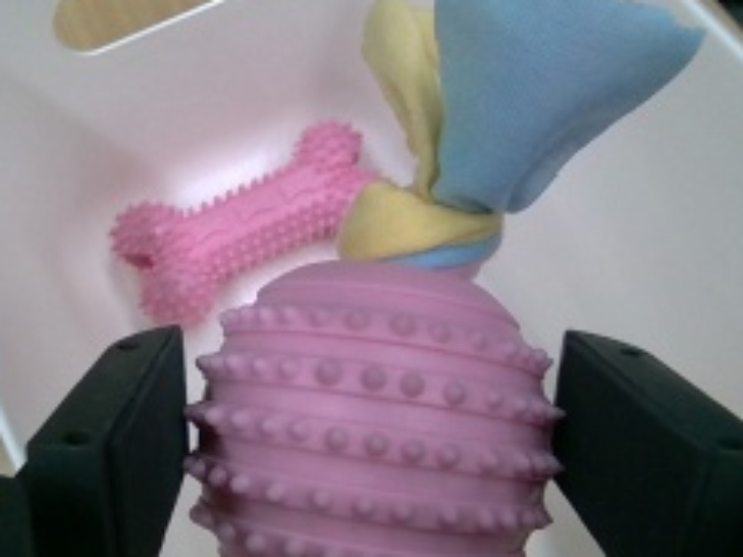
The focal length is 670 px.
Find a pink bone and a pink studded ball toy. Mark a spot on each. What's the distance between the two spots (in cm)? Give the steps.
Pink bone: at (243, 243), depth: about 27.2 cm
Pink studded ball toy: at (374, 454), depth: about 7.2 cm
Gap in the image plane: about 6.7 cm
Depth gap = 27.2 - 7.2 = 20.0 cm
Distance = sqrt(gap in the image plane^2 + depth gap^2) = sqrt(6.7^2 + 20.0^2) = 21.1 cm
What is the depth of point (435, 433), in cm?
7.5
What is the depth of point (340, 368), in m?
0.075
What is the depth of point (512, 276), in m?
0.279
